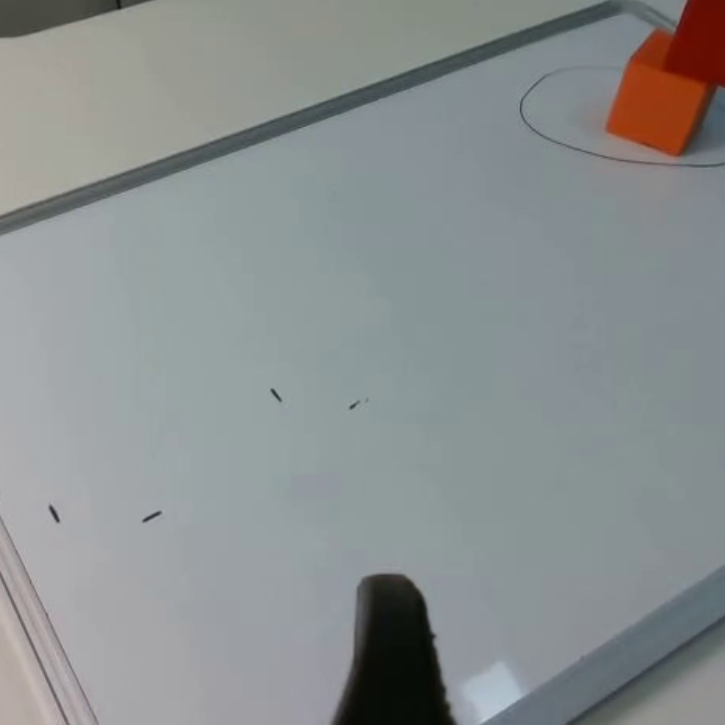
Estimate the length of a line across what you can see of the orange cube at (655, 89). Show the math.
Real size ≈ 5.3 cm
Endpoints: (624, 76), (706, 111)
Size in the image = √((706 - 624)² + (111 - 76)²) = 89 px
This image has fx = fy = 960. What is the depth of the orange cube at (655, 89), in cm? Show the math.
Depth = focal length × real size / size in the image = 960 × 5.3 / 89 = 57.2 cm
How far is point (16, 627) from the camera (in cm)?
40.8
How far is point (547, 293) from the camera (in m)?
0.533
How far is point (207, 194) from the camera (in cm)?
59.0
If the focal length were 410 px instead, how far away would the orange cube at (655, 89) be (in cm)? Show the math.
Depth = focal length × real size / size in the image = 410 × 5.3 / 89 = 24.4 cm
